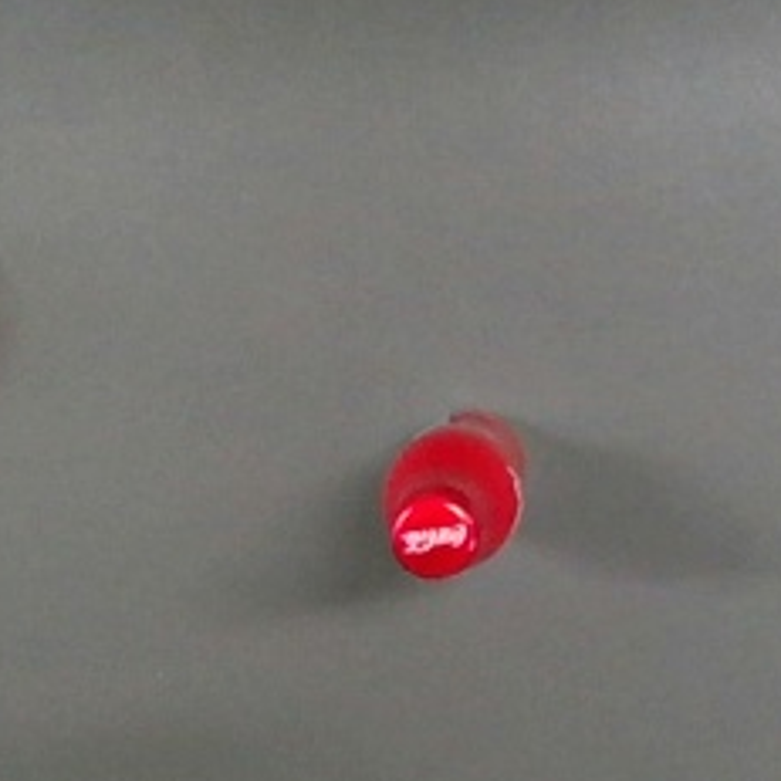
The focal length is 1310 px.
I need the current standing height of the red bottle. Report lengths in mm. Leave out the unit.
182
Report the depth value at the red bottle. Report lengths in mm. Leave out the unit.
433
